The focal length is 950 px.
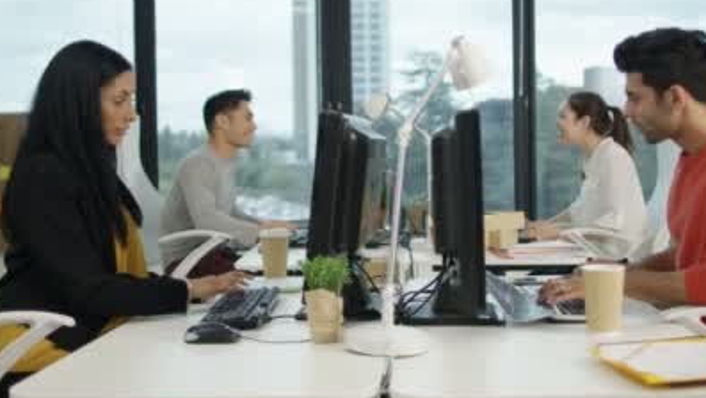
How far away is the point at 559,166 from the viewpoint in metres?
5.62

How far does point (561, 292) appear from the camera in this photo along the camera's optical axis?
2.11m

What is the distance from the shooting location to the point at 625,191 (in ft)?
12.7

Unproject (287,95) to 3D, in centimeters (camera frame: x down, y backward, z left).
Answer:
(-63, -577, 40)

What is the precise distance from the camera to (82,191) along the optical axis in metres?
2.14

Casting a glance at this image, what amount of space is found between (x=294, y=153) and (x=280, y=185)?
0.22m

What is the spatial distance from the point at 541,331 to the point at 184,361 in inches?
27.6

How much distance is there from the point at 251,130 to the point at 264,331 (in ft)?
8.51

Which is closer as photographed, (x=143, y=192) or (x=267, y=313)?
(x=267, y=313)

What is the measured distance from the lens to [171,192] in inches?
166

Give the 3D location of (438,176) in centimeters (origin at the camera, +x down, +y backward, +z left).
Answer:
(-5, -194, -17)

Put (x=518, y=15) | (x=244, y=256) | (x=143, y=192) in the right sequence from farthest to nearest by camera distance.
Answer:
1. (x=518, y=15)
2. (x=143, y=192)
3. (x=244, y=256)

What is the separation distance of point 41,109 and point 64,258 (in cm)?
36

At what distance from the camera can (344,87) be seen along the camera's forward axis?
18.6 ft

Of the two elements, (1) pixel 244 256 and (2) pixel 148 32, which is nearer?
(1) pixel 244 256

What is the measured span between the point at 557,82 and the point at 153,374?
4384 millimetres

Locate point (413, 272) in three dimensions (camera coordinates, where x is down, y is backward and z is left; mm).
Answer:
(227, -2932, -187)

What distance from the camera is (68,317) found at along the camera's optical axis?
1969 mm

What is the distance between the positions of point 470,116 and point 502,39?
3.94 m

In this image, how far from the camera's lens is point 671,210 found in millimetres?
2583

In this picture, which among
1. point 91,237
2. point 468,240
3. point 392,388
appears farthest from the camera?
point 91,237

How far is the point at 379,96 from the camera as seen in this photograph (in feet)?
6.69

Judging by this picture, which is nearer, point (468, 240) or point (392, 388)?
point (392, 388)
